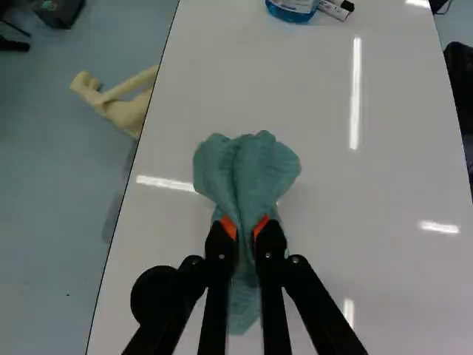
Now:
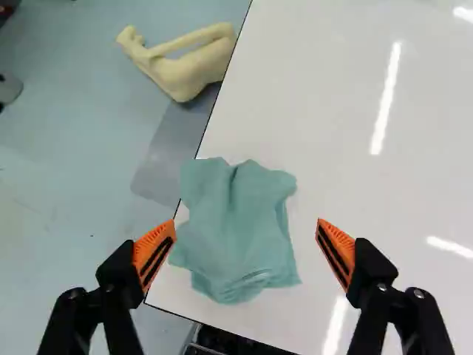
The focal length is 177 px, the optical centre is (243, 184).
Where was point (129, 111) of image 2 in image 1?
[92, 157]
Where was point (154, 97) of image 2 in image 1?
[115, 139]
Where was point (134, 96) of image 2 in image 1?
[95, 141]
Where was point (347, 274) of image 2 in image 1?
on the gripper
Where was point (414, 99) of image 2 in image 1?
[342, 140]
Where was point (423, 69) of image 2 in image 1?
[348, 105]
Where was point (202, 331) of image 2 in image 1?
out of view
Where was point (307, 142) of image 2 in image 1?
hidden
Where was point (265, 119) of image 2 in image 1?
[183, 190]
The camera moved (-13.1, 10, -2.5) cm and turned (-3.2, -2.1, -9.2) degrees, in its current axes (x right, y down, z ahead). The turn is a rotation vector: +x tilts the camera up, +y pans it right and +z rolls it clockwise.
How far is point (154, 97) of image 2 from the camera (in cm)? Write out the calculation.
Same point in image 1: (115, 139)
Lens distortion: small
Corrected for the turn = (115, 139) rotated by (3.2, 2.1, 9.2) degrees = (132, 110)
Shift in x = 132 - 154 = -22 px
Pixels from centre = 132 - 243 = -111 px
Depth = (focal length * move right - pixels from centre * move ahead) / shift = (177 * (-13.1) - (-111) * (-2.5)) / (-22) = (-2318.7 - 277.5) / (-22) = -2596.2 / (-22) = 118.0 cm
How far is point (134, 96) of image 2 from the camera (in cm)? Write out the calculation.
Same point in image 1: (95, 141)
Lens distortion: small
Corrected for the turn = (95, 141) rotated by (3.2, 2.1, 9.2) degrees = (112, 109)
Shift in x = 112 - 134 = -22 px
Pixels from centre = 112 - 243 = -131 px
Depth = (focal length * move right - pixels from centre * move ahead) / shift = (177 * (-13.1) - (-131) * (-2.5)) / (-22) = (-2318.7 - 327.5) / (-22) = -2646.2 / (-22) = 120.3 cm
